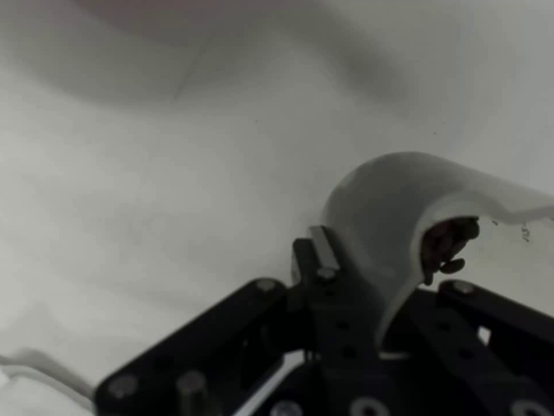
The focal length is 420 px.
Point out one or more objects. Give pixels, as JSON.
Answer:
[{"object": "see-through jug", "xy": [380, 197]}]

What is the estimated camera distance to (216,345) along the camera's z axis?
0.311ft

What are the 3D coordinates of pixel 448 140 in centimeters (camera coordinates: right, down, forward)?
(9.2, -3.6, 23.3)

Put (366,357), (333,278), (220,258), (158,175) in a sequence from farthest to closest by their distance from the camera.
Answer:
1. (220,258)
2. (158,175)
3. (333,278)
4. (366,357)

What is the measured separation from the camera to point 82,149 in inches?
7.82

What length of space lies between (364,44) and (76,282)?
0.193 metres

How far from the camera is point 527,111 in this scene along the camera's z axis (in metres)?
0.235

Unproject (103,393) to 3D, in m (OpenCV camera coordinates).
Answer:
(-0.033, 0.035, 0.079)

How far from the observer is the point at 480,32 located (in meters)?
0.213

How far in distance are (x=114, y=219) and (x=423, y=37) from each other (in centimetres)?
17.8

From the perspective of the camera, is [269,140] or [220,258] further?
[220,258]

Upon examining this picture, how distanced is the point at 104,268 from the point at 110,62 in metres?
0.107

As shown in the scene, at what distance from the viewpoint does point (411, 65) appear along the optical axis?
213 mm

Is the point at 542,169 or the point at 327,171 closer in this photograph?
the point at 327,171

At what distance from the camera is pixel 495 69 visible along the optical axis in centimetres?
22.2

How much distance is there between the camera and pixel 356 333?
9.6cm

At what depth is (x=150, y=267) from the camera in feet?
0.754

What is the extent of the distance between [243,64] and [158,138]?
2.13 inches
